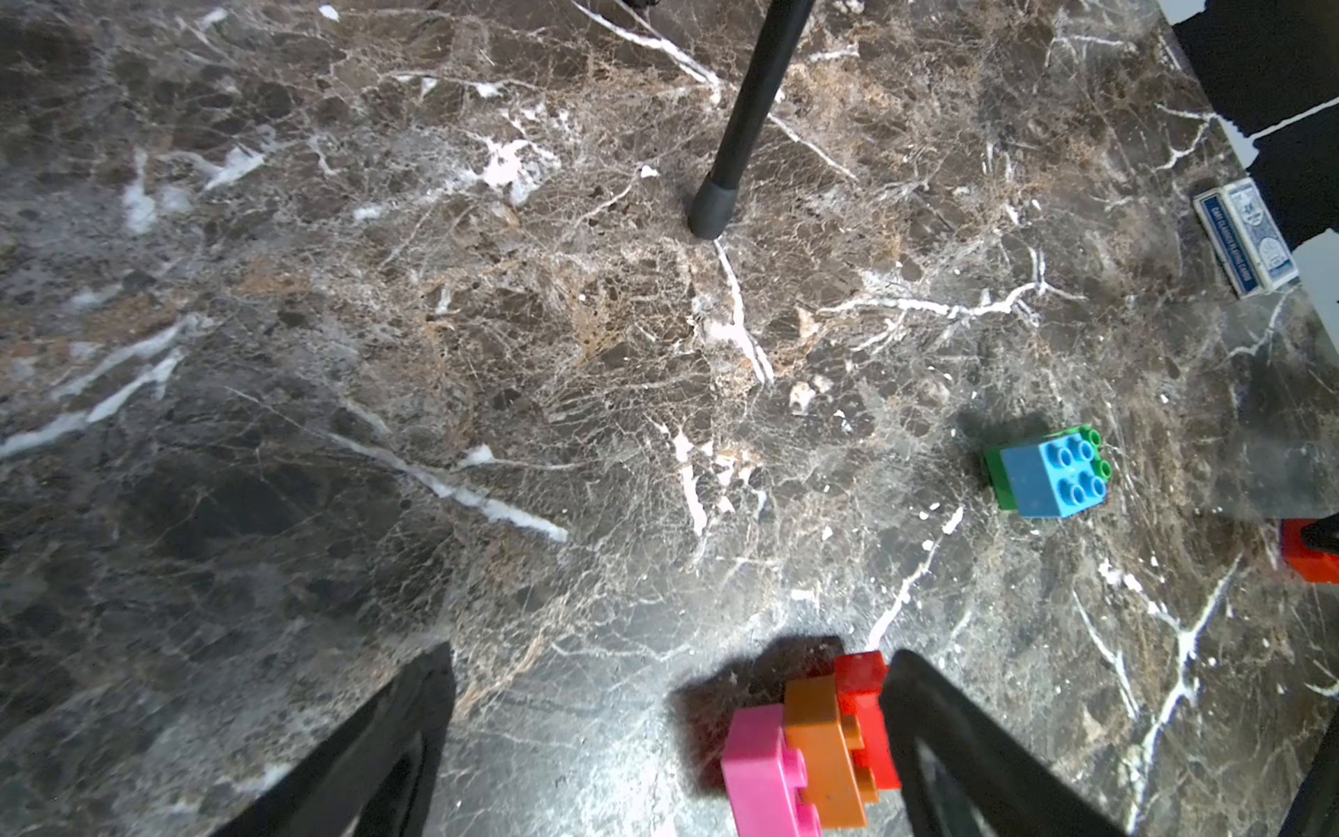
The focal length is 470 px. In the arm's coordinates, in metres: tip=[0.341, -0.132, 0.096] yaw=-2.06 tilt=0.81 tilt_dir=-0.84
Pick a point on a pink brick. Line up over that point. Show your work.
Pink brick: pixel (760, 765)
Going straight down, the gripper lands at: (581, 618)
Offset right in the picture ≈ 0.052 m
Offset up in the picture ≈ -0.039 m
Picture right, in the arm's axes = (cos(yaw), sin(yaw)) = (cos(-2.06), sin(-2.06)) = (-0.470, -0.883)
Picture up, in the arm's axes = (-sin(yaw), cos(yaw)) = (0.883, -0.470)
Move = offset right × picture right + offset up × picture up = 0.052 × (-0.470, -0.883) + (-0.039) × (0.883, -0.470) = (-0.059, -0.028) m
Target = tip + move = (0.341, -0.132) + (-0.059, -0.028) = (0.282, -0.160) m
Length of the move = √((-0.059)² + (-0.028)²) = 0.065 m
Lined up before the move (within 0.02 m)? 0.065 ≥ 0.02, so no
